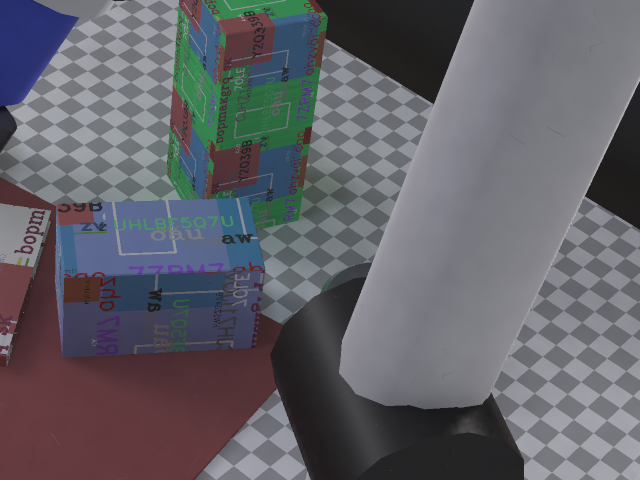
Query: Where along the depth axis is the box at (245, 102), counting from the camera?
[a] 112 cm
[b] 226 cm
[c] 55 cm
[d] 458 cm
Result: a
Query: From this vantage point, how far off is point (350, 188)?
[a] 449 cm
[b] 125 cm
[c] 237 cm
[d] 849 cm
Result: b
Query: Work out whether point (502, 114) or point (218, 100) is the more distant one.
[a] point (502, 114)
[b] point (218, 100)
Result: b
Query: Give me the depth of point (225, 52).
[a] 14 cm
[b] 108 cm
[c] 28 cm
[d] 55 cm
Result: b
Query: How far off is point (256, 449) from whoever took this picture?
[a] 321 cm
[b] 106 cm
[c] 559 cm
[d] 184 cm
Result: b
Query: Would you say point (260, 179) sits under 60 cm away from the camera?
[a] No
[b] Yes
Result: a
